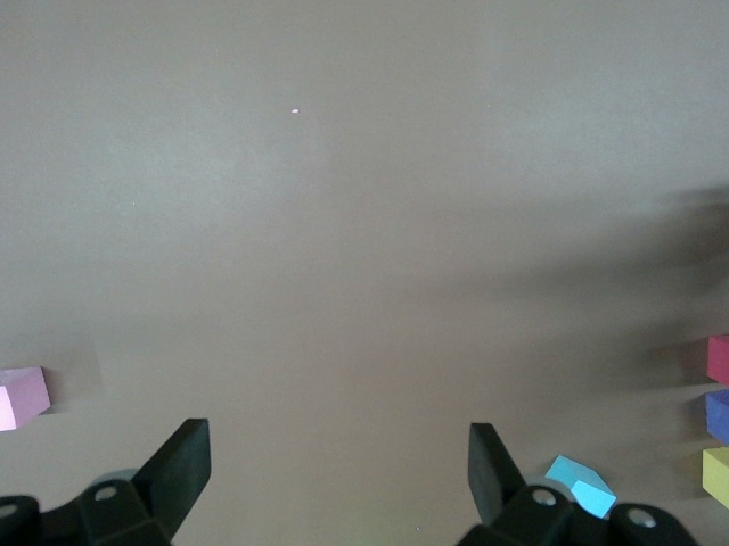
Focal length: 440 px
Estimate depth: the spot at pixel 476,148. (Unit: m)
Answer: Maybe 0.547 metres.
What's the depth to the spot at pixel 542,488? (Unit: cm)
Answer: Approximately 10.5 centimetres.
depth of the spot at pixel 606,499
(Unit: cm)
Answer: Looks like 58.3 centimetres.
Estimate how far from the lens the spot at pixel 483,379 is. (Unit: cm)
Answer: Roughly 61.0 centimetres from the viewpoint.
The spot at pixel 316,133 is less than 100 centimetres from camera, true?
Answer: Yep.
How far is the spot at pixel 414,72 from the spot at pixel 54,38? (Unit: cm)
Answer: About 42.6 centimetres apart.
